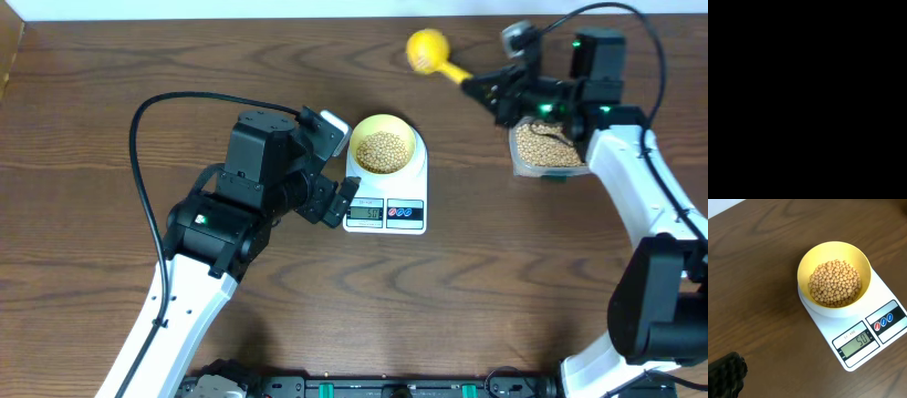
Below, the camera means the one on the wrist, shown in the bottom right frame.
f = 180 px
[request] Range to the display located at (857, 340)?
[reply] 0.310 metres
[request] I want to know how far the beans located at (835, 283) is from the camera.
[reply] 0.316 metres
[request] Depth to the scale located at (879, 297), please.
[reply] 0.323 metres
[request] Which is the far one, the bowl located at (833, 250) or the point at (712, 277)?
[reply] The point at (712, 277)
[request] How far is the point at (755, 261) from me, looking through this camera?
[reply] 0.417 metres
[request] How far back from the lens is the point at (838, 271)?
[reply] 0.325 metres
